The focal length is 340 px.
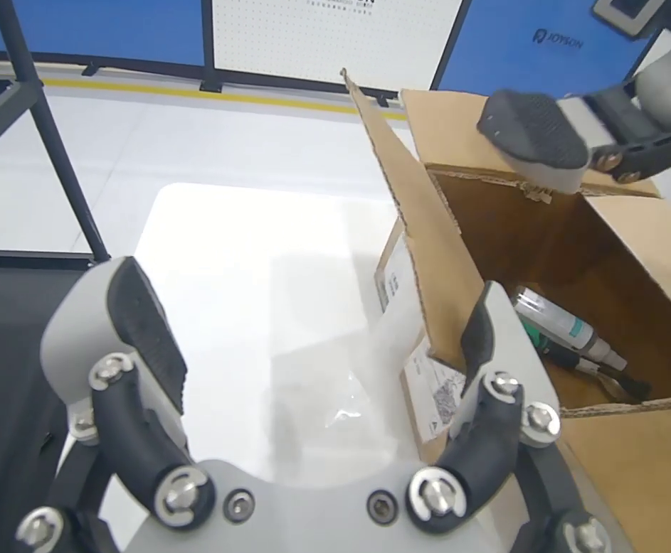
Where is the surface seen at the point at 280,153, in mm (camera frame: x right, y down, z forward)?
(-291, -666, 1794)

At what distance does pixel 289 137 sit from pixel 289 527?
2056 millimetres

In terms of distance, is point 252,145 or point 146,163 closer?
point 146,163

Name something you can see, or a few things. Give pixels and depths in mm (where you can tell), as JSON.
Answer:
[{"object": "green label", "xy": [560, 329], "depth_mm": 391}, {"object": "box", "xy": [631, 276], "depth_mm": 406}, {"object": "clear plastic bag", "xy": [345, 404]}]

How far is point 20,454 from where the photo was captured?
41.9 cm

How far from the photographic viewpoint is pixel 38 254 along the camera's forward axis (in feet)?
1.967

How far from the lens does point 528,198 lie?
364mm

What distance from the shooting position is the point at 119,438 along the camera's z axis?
62 millimetres

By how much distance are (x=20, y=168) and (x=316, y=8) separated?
177.3cm

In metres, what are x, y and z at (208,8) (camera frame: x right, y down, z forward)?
(-0.723, -1.539, 1.803)

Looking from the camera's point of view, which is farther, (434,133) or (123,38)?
(123,38)

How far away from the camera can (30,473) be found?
410 millimetres

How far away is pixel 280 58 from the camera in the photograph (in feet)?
6.827

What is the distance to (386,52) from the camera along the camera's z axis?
2157mm

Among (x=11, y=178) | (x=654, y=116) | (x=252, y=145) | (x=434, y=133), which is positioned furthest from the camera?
(x=252, y=145)

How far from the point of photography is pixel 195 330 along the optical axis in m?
0.339

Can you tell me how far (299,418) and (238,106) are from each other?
217.2 centimetres

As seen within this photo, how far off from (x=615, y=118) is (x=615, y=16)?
102 millimetres
